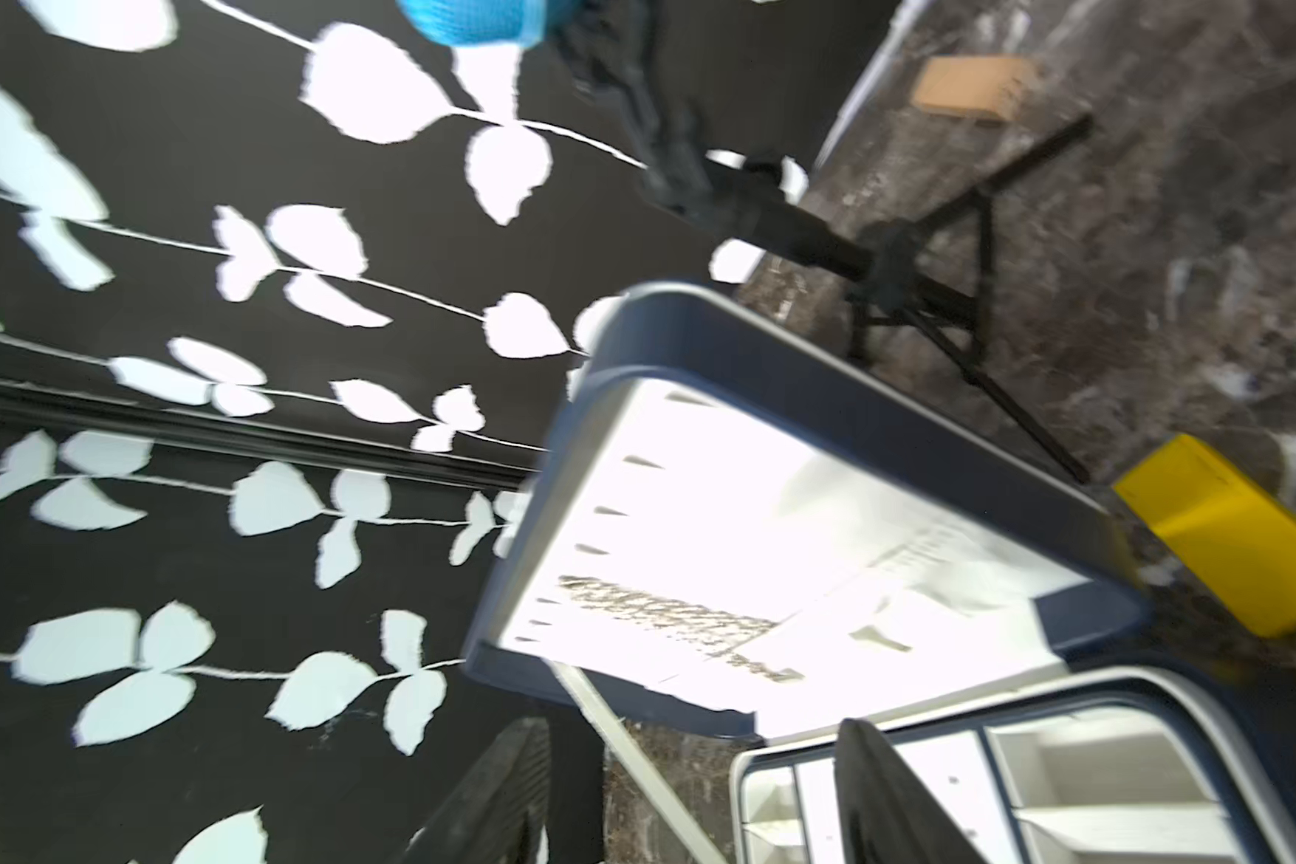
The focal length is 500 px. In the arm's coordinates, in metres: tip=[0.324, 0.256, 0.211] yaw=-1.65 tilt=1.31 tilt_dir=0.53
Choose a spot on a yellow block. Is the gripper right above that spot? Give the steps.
Yellow block: pixel (1239, 538)
Where the gripper would land: (1090, 732)
Offset right in the image ≈ 0.033 m
Offset up in the image ≈ 0.053 m
Image right, in the arm's axes = (cos(yaw), sin(yaw)) = (cos(-1.65), sin(-1.65)) = (-0.079, -0.997)
Image up, in the arm's axes = (-sin(yaw), cos(yaw)) = (0.997, -0.079)
Move = offset right × image right + offset up × image up = 0.033 × (-0.079, -0.997) + 0.053 × (0.997, -0.079) = (0.050, -0.037) m
Goal = tip + move = (0.324, 0.256) + (0.050, -0.037) = (0.374, 0.219) m
Length of the move = √(0.050² + (-0.037)²) = 0.062 m
Lined up (within 0.02 m)? 0.062 ≥ 0.02, so no
